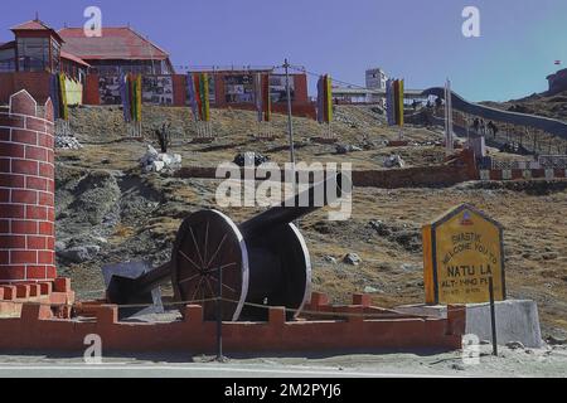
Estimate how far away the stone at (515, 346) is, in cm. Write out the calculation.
Endpoints: (505, 345), (524, 345)
Physical size ≈ 33.0 cm
Size in pixels = 524 − 505 = 19 px
Focal length ≈ 780 px
Depth = focal length × physical size ÷ size in pixels = 780 × 33.0 ÷ 19 = 1354.7 cm
